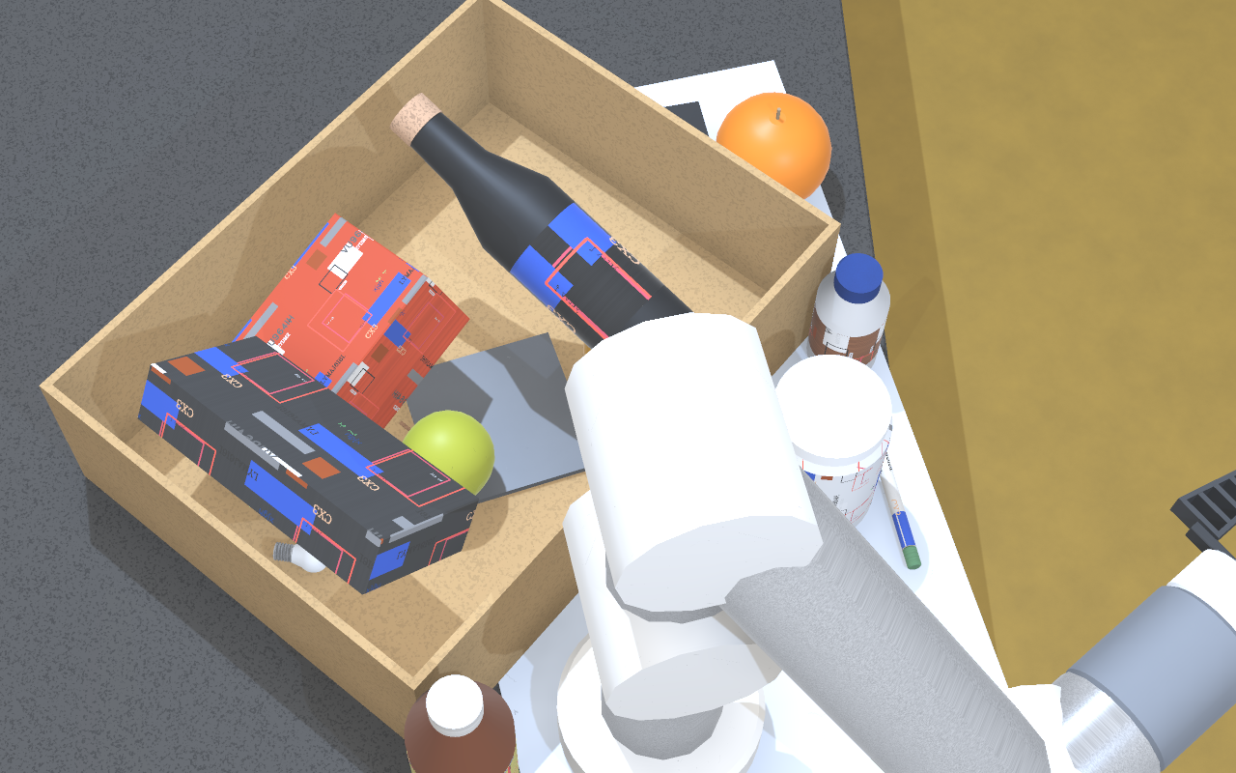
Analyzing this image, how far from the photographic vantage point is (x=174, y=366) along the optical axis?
3.659 feet

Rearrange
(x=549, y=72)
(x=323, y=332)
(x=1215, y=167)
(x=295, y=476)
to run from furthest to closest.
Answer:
(x=1215, y=167)
(x=549, y=72)
(x=323, y=332)
(x=295, y=476)

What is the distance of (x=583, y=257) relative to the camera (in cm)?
116.5

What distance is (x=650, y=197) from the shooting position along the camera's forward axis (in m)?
1.343

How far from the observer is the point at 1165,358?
218.9 centimetres

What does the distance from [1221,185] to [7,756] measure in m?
1.645

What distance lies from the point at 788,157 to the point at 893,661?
48.1 centimetres

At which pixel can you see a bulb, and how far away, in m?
[296,557], 1.209 m

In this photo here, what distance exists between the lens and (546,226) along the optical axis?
1166 millimetres

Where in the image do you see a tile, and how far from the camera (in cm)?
(510, 411), 127.4 cm

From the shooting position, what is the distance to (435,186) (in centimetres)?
136.6

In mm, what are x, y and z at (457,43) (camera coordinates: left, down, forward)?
(109, -232, 1311)

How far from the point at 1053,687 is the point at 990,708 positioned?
8.0 cm

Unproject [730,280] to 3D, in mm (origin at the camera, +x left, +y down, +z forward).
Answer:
(-78, -73, 1332)

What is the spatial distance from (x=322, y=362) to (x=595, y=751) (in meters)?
0.287

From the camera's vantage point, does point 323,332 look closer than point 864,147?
Yes

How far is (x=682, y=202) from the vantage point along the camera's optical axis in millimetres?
1319

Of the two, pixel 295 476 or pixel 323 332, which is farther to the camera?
pixel 323 332

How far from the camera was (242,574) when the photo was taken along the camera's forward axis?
114.5cm
